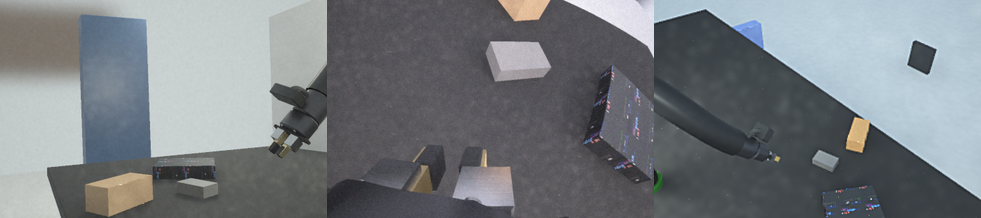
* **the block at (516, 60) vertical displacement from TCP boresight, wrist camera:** Up: 54 millimeters
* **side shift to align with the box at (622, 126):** Right: 196 millimeters
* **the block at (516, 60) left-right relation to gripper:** Right
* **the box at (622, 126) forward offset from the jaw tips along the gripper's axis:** 116 millimeters
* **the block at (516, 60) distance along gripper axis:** 141 millimeters
